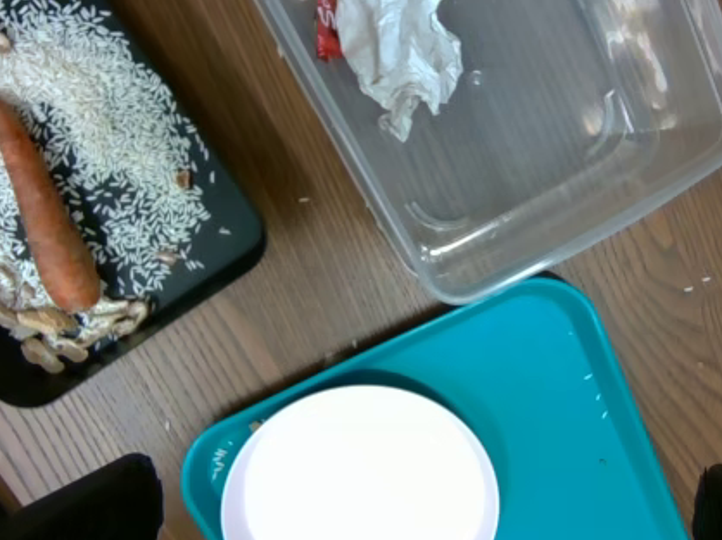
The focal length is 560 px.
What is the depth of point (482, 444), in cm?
40.0
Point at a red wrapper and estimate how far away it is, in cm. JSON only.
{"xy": [330, 52], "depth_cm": 32.2}
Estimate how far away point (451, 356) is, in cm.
38.4
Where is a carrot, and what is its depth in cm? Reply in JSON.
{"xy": [57, 249], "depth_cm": 31.1}
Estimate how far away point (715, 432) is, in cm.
42.7
